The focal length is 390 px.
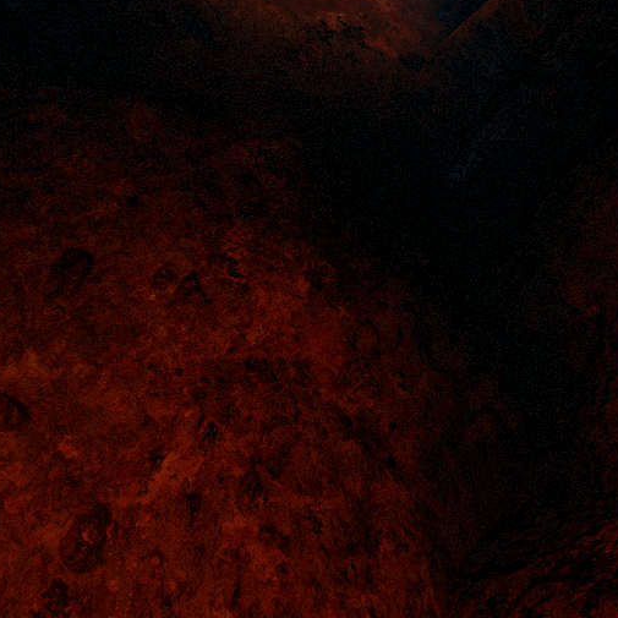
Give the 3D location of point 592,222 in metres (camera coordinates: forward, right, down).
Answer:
(2.69, 1.86, -0.58)

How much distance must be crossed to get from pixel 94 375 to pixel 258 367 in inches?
34.9

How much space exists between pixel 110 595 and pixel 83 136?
2664 mm

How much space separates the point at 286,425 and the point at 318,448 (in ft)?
0.73

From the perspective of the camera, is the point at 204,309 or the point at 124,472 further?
the point at 204,309

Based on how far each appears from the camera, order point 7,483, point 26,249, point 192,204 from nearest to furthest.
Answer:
point 7,483
point 26,249
point 192,204

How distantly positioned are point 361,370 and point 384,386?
0.19m

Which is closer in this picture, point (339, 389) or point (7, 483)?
point (7, 483)

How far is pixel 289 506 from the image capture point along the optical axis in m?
2.07

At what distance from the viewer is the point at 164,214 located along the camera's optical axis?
248 centimetres

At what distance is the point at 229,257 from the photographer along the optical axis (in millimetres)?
2471

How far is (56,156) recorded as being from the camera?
8.05ft

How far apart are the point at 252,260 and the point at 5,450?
163cm

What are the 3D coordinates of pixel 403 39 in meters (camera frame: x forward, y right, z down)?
(4.98, 1.21, -3.51)

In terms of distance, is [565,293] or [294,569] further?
[565,293]

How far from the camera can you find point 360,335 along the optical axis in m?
2.52

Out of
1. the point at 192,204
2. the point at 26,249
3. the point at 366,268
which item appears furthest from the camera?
the point at 366,268

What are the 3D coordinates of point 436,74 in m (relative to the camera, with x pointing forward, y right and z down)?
(4.77, 1.55, -2.90)

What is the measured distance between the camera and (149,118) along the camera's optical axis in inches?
108

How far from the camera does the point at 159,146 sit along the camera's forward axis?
267 cm

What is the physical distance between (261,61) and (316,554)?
14.0 feet

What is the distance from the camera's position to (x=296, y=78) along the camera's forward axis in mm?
4022

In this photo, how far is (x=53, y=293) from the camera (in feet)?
7.02
